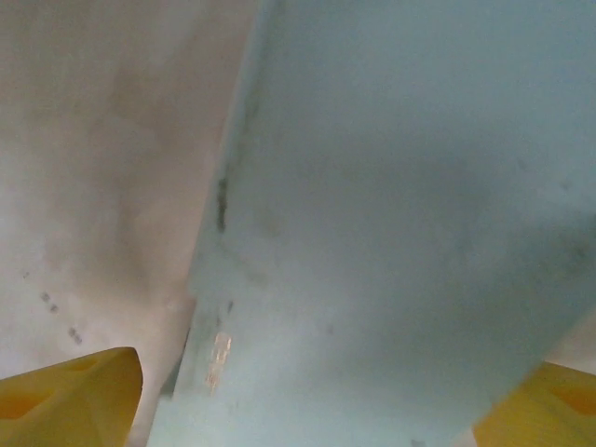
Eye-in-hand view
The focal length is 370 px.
Operator: Give the depth of the flat pale green box at x=391, y=186 relative to the camera. Tell me briefly.
Robot: 0.073 meters.
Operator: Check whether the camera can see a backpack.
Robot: No.
Operator: How far apart are point x=212, y=19 and point x=508, y=163 in real space, point to point? Tell me briefly.
Robot: Straight line: 0.062 meters.
